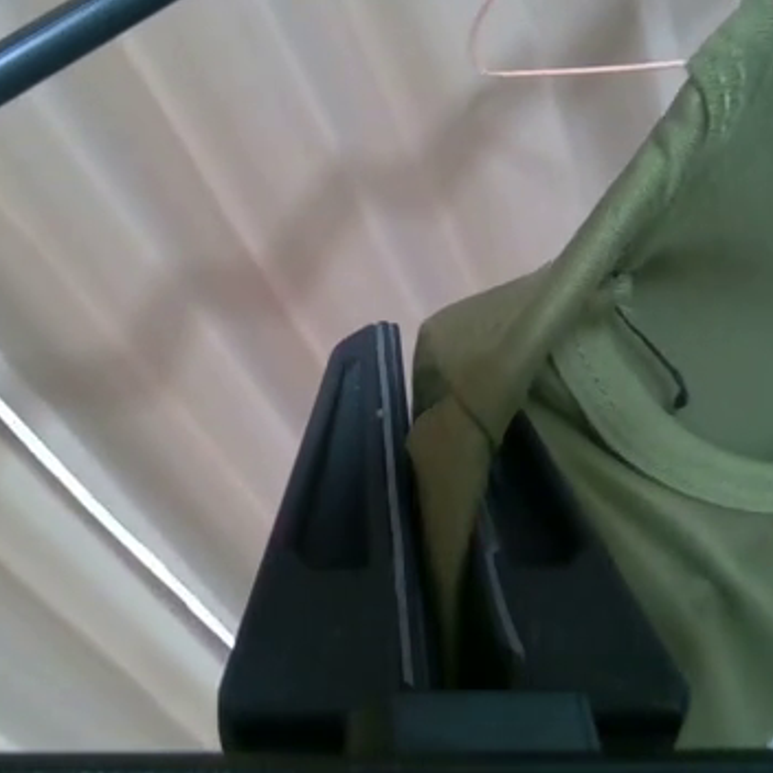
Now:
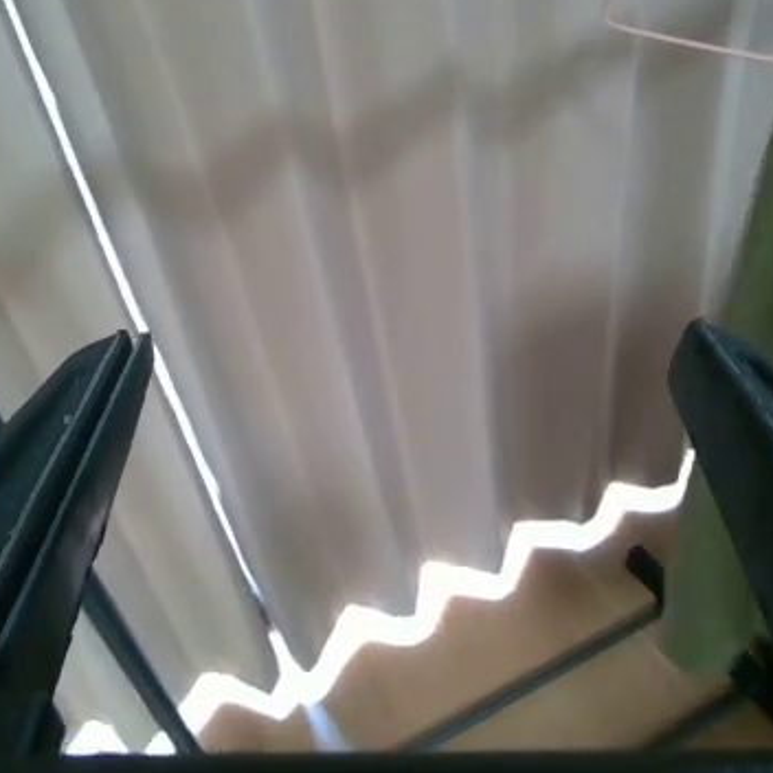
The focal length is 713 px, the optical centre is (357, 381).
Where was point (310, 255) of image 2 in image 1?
[260, 390]
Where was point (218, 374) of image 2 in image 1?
[209, 530]
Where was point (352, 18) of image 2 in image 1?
[221, 152]
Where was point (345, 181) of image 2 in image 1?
[273, 306]
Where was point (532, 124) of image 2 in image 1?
[457, 185]
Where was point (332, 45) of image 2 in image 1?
[210, 183]
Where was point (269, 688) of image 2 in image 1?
out of view
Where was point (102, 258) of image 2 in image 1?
[44, 459]
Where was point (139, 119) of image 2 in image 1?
[39, 317]
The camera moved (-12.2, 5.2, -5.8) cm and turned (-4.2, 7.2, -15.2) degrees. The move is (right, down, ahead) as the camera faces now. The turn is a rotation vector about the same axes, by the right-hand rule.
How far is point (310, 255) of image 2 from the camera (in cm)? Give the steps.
In image 1: (260, 390)
Lens distortion: small
Corrected for the turn = (260, 390) rotated by (4.2, -7.2, 15.2) degrees = (175, 299)
Shift in x = 175 - 310 = -135 px
Pixels from centre = 175 - 357 = -182 px
Depth = (focal length * move right - pixels from centre * move ahead) / shift = (713 * (-12.2) - (-182) * (-5.8)) / (-135) = (-8698.6 - 1055.6) / (-135) = -9754.2 / (-135) = 72.3 cm
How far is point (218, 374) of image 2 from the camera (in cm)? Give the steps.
In image 1: (209, 530)
Lens distortion: small
Corrected for the turn = (209, 530) rotated by (4.2, -7.2, 15.2) degrees = (87, 424)
Shift in x = 87 - 218 = -131 px
Pixels from centre = 87 - 357 = -270 px
Depth = (focal length * move right - pixels from centre * move ahead) / shift = (713 * (-12.2) - (-270) * (-5.8)) / (-131) = (-8698.6 - 1566) / (-131) = -10264.6 / (-131) = 78.4 cm
